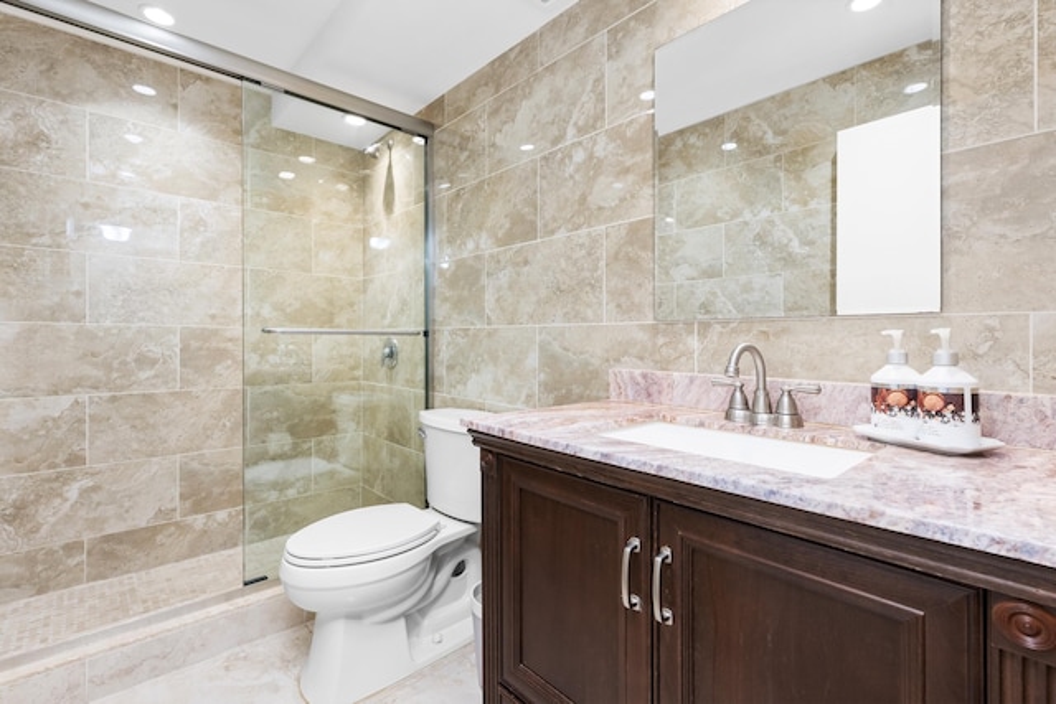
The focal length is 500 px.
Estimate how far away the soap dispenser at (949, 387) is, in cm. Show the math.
Opposite edges: (945, 327), (951, 446)
Actual size ≈ 19.4 cm
Size in the image = √((951 − 945)² + (446 − 327)²) = 119 px
Depth = focal length × actual size / size in the image = 500 × 19.4 / 119 = 81.5 cm
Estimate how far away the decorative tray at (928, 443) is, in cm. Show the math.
Opposite edges: (853, 431), (1003, 446)
Actual size ≈ 25.3 cm
Size in the image = √((1003 − 853)² + (446 − 431)²) = 151 px
Depth = focal length × actual size / size in the image = 500 × 25.3 / 151 = 83.8 cm
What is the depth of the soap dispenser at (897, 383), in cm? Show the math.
Opposite edges: (895, 329), (893, 433)
Actual size ≈ 18.7 cm
Size in the image = √((895 − 893)² + (433 − 329)²) = 104 px
Depth = focal length × actual size / size in the image = 500 × 18.7 / 104 = 89.9 cm
